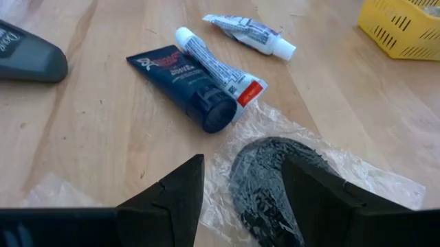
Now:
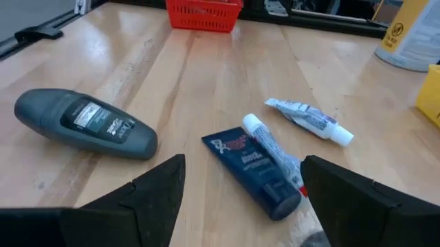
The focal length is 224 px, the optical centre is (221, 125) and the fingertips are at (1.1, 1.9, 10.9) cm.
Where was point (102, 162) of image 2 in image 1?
out of view
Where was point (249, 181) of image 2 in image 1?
[179, 94]
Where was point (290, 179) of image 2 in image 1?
[226, 89]
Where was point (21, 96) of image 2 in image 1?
out of view
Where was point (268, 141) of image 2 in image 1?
[202, 52]
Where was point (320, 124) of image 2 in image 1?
[262, 37]
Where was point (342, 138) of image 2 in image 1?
[285, 51]
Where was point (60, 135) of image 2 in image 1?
out of view
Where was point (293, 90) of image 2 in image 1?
[236, 8]
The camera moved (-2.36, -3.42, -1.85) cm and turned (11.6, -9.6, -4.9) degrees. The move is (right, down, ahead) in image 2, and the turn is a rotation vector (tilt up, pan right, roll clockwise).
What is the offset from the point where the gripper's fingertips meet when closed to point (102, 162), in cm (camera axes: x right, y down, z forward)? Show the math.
Match in image 1: out of view, so can't triangulate
Depth ~ 18.8 cm
Right of the camera = (x - centre x) * depth / focal length = (102 - 221) * 18.8 / 224 = -10.0 cm
Down from the camera = (y - centre y) * depth / focal length = (162 - 125) * 18.8 / 224 = 3.1 cm
From the fingertips = (right, down, depth) - fingertips = (-10.0, 3.1, 18.8) - (1.1, 1.9, 10.9) = (-11.1, 1.2, 7.9) cm
Between the fingers? no
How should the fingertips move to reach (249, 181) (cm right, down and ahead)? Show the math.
Match in image 1: (179, 94)
Lens distortion: small
Without the rotation = (179, 94) rotated by (-11.6, 9.6, 4.9) degrees = (218, 138)
Shift in y = 138 - 181 = -43 px
Pixels from centre = 138 - 125 = 13 px
Depth = (focal length * move down - pixels from centre * move ahead) / shift = (224 * (-3.42) - 13 * (-1.85)) / (-43) = (-766.08 - (-24.05)) / (-43) = -742.03 / (-43) = 17.3 cm
Right of the camera = (x - centre x) * depth / focal length = (249 - 221) * 17.3 / 224 = 2.2 cm
Down from the camera = (y - centre y) * depth / focal length = (181 - 125) * 17.3 / 224 = 4.3 cm
From the fingertips = (right, down, depth) - fingertips = (2.2, 4.3, 17.3) - (1.1, 1.9, 10.9) = (1.1, 2.4, 6.4) cm
Between the fingers? no
